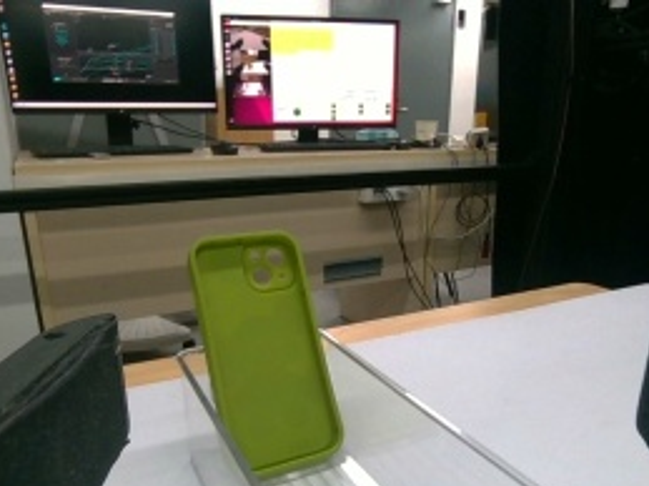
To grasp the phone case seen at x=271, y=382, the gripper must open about 0.075 m.
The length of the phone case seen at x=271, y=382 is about 0.155 m.
